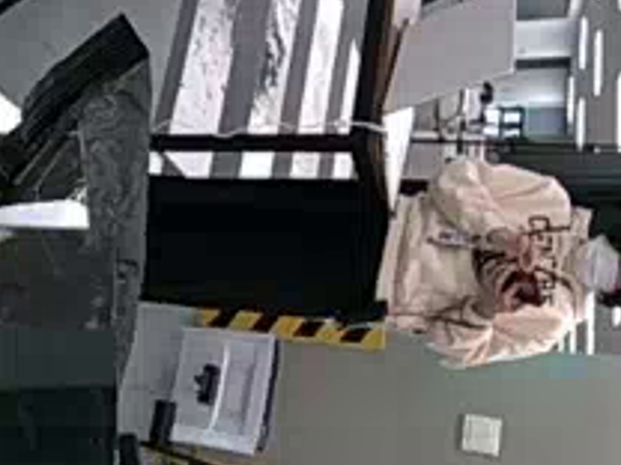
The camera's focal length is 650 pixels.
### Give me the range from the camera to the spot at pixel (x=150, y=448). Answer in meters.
About 2.4 m

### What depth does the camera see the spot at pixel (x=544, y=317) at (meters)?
About 1.7 m

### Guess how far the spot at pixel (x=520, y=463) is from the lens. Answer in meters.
About 2.3 m

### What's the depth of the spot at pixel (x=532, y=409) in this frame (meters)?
About 2.3 m

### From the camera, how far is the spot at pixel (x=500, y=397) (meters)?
About 2.4 m

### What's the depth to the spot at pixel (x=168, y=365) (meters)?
About 2.6 m

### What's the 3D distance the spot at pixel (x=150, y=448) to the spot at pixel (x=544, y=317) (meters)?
About 1.5 m

